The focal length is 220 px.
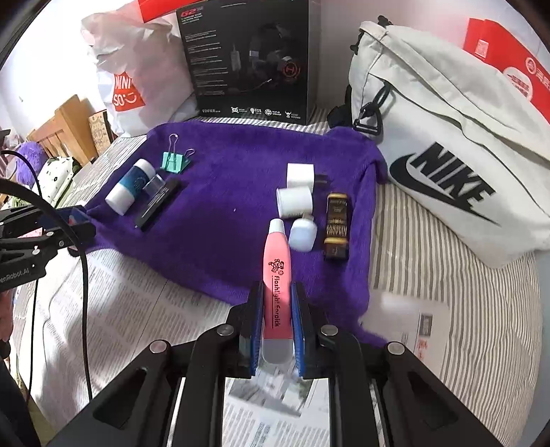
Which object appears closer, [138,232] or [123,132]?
[138,232]

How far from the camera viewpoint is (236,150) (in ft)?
0.946

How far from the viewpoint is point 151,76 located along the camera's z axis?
257mm

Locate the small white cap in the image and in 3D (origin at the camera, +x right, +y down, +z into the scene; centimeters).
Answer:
(303, 234), at (2.4, 1.0, 18.6)

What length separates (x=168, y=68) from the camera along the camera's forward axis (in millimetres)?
271

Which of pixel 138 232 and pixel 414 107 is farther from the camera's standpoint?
pixel 138 232

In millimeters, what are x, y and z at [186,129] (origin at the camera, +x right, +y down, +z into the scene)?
(-139, -149, 299)

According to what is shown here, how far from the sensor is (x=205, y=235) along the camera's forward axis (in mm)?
215

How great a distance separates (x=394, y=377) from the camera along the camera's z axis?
0.154ft

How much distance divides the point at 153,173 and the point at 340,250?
25.6 centimetres

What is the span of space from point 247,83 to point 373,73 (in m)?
0.202

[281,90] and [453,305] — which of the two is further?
[281,90]

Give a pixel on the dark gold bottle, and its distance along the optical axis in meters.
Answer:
(336, 225), 0.201 meters

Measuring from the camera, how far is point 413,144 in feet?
0.594

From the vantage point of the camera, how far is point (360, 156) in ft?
0.753

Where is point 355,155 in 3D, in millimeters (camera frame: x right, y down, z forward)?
(94, -80, 235)

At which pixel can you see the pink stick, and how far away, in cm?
(277, 275), 12.0 cm

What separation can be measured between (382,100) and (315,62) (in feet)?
0.573

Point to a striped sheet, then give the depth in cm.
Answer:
[431,275], 17.8 cm

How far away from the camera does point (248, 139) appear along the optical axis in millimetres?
279

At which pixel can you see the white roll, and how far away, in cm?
(294, 201), 20.2 cm

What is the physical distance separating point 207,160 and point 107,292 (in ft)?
0.712
